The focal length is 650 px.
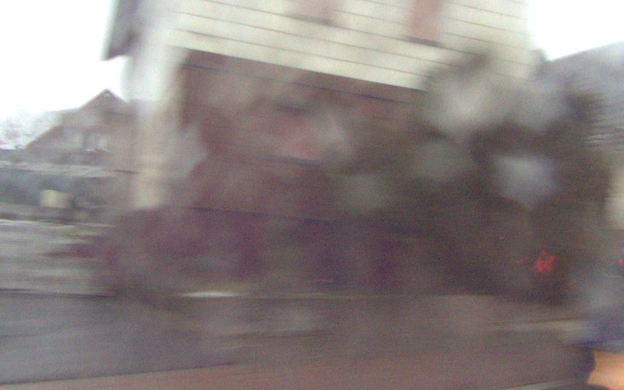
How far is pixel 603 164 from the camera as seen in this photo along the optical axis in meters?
11.4

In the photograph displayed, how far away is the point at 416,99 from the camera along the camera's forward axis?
10.6 m

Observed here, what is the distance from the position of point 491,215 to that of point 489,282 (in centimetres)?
101

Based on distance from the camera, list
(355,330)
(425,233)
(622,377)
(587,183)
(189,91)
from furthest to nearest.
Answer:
(587,183), (189,91), (425,233), (355,330), (622,377)

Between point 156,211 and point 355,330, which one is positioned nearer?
point 355,330

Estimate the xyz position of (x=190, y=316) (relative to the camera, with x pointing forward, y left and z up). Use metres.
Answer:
(7.98, 1.52, -1.46)

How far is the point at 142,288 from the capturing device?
881 centimetres

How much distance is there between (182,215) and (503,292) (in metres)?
5.17

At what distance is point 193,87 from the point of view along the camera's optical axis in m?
10.4

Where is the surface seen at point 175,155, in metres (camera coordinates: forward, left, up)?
(10.23, 2.17, 0.60)

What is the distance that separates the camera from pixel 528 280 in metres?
10.6

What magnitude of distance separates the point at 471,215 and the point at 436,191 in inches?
26.9

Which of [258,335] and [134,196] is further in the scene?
[134,196]

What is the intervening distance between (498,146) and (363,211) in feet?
7.36

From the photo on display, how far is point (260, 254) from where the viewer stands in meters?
9.82

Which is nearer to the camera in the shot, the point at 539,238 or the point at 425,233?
the point at 425,233

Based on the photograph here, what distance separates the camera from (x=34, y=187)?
27.0 metres

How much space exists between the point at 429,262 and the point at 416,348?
1853 millimetres

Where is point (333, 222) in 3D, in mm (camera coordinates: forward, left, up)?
(9866, -314, -399)

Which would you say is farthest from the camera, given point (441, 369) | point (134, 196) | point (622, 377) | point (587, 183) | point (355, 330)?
point (134, 196)

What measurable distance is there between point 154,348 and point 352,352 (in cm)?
232

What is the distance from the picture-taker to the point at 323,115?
31.7 ft

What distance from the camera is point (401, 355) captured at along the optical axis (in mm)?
7695
